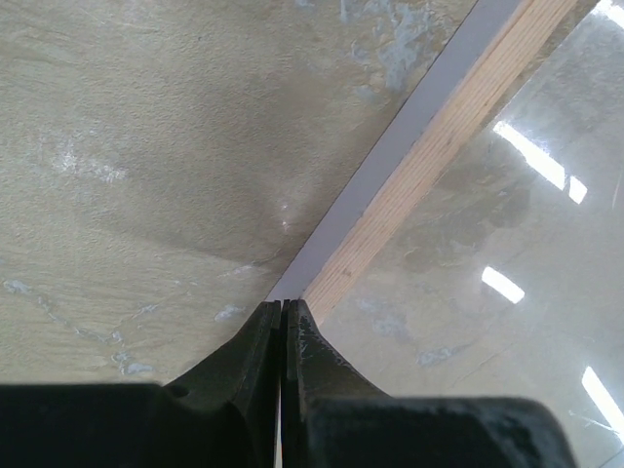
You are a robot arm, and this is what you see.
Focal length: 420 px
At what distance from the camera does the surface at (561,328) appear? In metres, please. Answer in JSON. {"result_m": 0.219}
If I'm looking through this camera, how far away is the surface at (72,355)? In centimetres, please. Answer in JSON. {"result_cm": 16.5}
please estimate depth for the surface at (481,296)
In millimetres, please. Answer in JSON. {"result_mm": 195}
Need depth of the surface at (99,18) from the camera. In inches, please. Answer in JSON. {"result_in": 4.4}
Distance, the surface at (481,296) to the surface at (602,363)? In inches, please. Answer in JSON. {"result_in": 4.5}
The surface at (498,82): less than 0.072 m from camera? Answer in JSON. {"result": false}
